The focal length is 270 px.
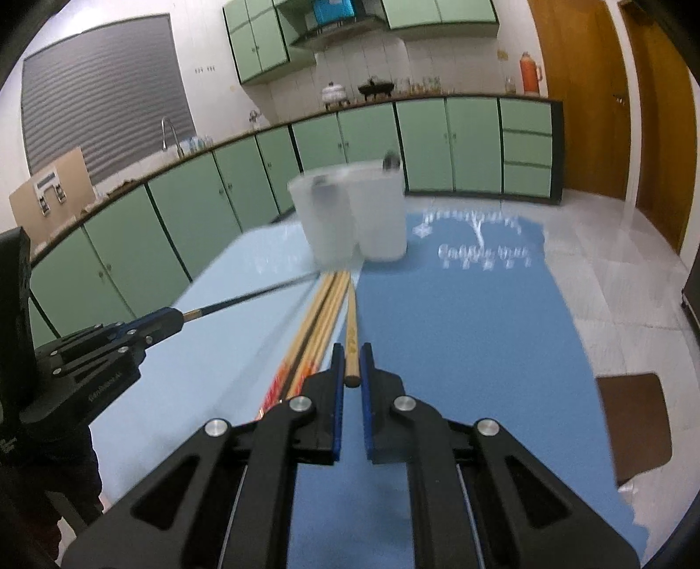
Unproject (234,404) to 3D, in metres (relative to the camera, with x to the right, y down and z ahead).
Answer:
(-0.110, 0.114, 0.223)

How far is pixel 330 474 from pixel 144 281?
4.940 ft

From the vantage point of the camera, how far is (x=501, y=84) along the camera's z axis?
1.471 metres

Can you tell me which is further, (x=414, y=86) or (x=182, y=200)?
(x=414, y=86)

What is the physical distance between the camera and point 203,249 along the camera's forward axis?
1487 millimetres

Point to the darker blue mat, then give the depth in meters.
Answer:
[460,328], 0.246 meters

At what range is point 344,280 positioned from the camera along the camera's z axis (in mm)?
343

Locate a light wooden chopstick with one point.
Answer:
[351,332]

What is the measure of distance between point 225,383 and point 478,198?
1.965 meters

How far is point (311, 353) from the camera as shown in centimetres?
25.5

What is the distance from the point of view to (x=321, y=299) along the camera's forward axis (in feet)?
1.060

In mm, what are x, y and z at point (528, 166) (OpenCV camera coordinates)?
(1212, -804, 1407)

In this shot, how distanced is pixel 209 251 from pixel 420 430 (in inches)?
68.35

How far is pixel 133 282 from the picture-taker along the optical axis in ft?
3.610

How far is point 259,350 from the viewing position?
0.908ft

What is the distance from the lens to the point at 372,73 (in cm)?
186.3

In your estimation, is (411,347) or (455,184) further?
(455,184)

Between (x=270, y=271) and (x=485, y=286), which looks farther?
(x=270, y=271)

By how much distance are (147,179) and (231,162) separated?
615 millimetres
